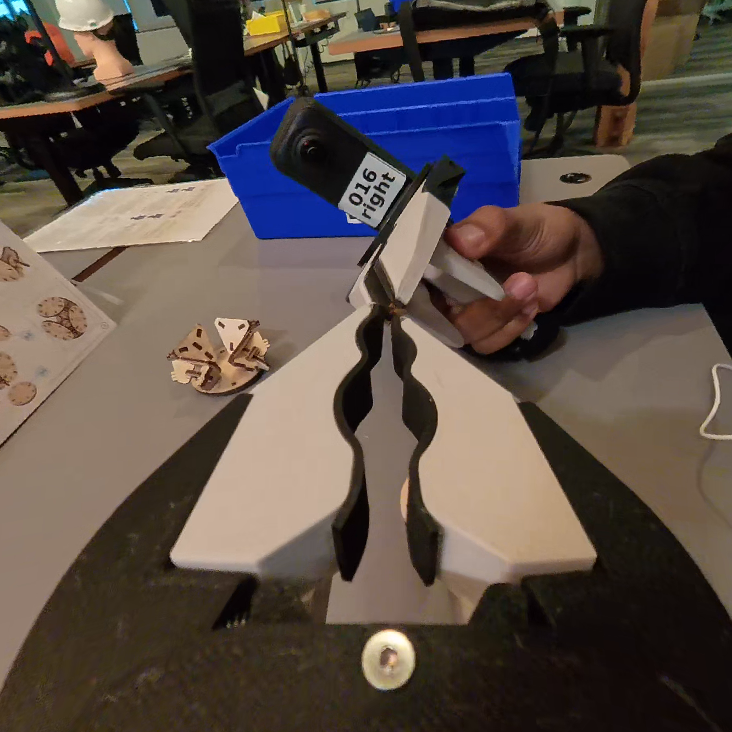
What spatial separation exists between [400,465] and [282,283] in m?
0.241

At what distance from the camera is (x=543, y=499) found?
0.072 m

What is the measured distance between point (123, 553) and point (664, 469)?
235 mm

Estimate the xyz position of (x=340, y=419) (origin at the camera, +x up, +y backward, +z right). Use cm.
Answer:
(-1.1, -9.1, -0.4)

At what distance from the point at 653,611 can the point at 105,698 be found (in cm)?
6.7

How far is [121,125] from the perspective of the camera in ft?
8.151

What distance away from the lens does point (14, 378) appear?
0.335 m

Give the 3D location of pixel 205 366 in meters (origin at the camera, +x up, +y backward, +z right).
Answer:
(0.000, -0.295, -0.101)

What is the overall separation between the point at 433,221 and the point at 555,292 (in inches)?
5.27

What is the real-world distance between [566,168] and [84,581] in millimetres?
608

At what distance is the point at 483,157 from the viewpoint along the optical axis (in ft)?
1.215

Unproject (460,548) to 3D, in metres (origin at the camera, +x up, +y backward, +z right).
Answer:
(-0.028, -0.068, 0.015)

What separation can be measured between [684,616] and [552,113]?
7.291ft

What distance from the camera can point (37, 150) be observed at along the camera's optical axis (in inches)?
83.96

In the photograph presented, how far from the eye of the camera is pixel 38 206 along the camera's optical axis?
3.260 meters

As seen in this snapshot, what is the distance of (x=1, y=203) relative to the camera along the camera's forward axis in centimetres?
350.7

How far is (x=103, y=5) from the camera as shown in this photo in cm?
222.7

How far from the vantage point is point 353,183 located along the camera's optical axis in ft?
0.907
